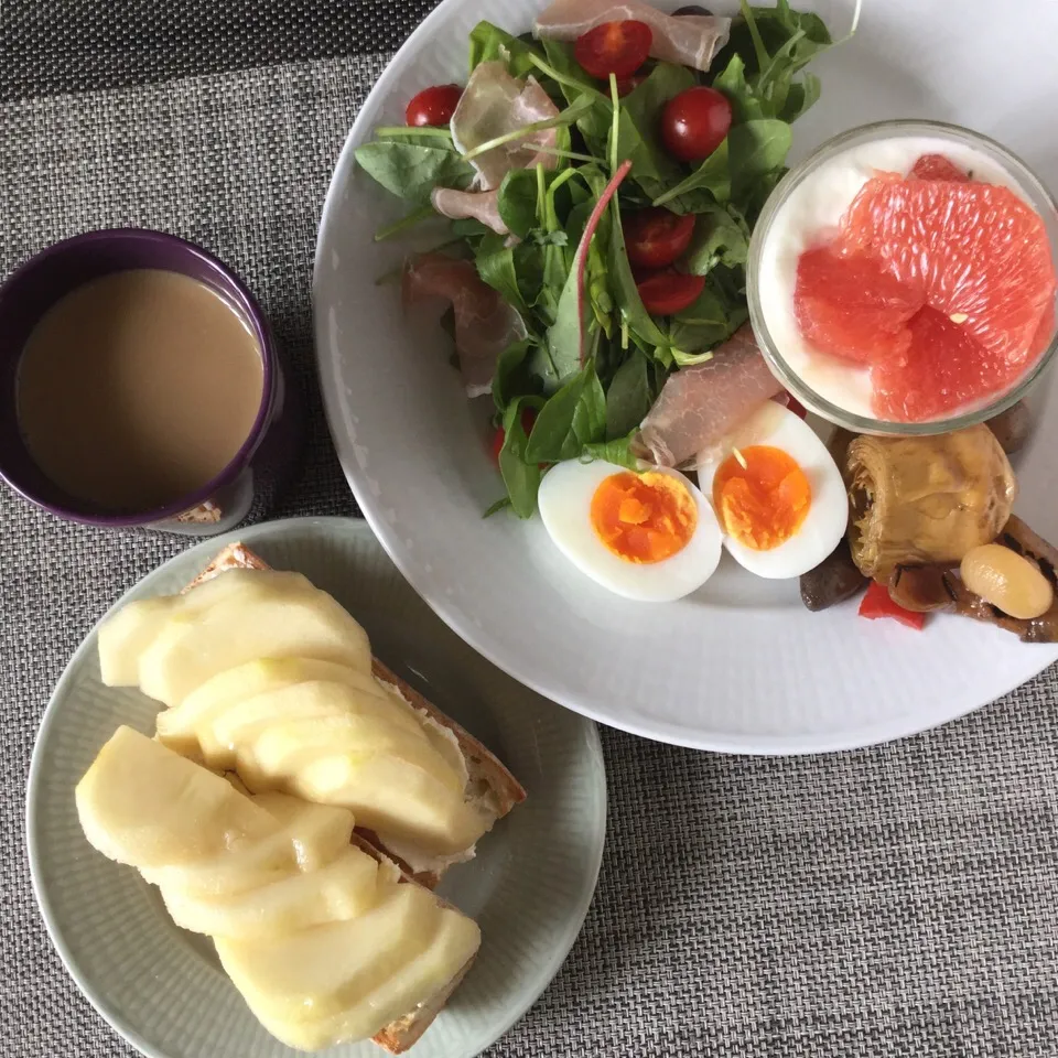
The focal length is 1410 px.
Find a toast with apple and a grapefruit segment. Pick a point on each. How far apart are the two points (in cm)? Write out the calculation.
Toast with apple: at (473, 752), depth ≈ 43.4 cm
Grapefruit segment: at (937, 371), depth ≈ 40.8 cm
Offset in the image plane ≈ 17.6 cm
Depth offset = 43.4 − 40.8 = 2.6 cm
Distance = √(offset in the image plane² + depth offset²) = √(17.6² + 2.6²) = 17.8 cm
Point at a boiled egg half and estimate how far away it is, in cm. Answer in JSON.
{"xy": [630, 528], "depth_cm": 43.4}
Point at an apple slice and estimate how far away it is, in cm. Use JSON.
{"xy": [246, 632], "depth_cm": 40.1}
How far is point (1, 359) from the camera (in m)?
0.403
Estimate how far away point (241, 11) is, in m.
0.461
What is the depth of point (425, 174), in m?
0.417
